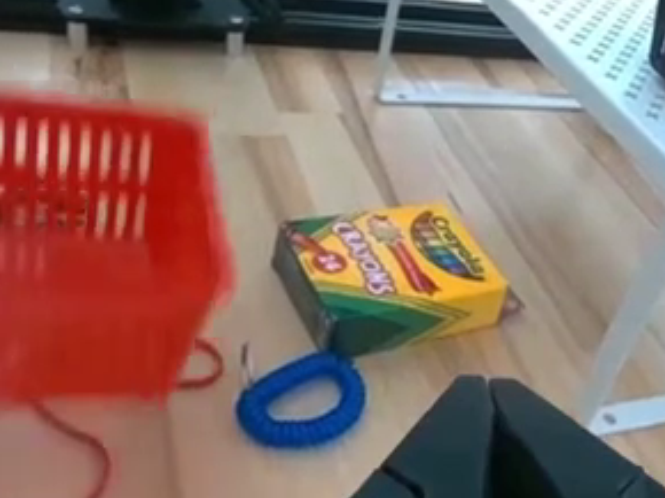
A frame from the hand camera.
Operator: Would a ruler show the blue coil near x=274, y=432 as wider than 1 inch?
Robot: yes
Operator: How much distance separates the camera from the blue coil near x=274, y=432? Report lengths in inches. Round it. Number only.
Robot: 12
